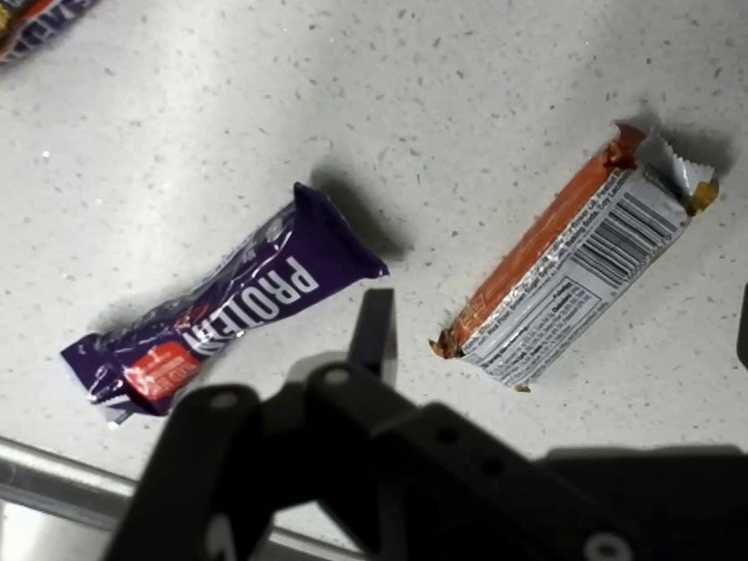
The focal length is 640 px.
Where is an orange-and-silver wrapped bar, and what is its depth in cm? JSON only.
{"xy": [575, 262], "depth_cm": 23.0}
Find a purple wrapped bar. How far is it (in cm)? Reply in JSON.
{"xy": [232, 307], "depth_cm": 24.2}
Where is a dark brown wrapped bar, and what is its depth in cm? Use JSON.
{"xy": [12, 8], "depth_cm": 20.1}
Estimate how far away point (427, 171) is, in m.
0.243
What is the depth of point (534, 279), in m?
0.233
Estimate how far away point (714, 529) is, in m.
0.084
